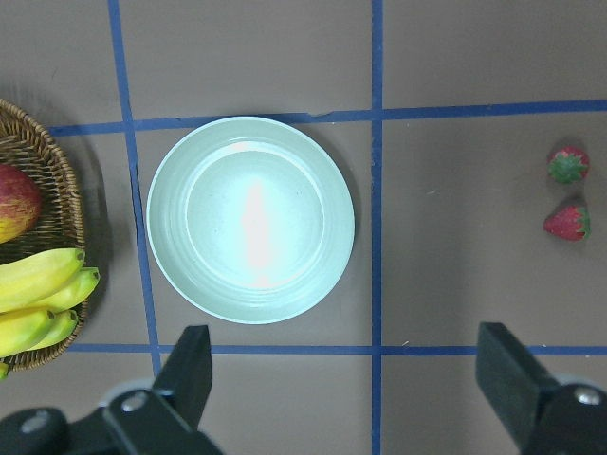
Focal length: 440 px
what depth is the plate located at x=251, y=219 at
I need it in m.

0.433 metres

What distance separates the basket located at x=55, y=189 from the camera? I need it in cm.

43.8 centimetres

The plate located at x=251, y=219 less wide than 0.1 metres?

No

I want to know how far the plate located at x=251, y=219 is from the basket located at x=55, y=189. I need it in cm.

19.8 centimetres

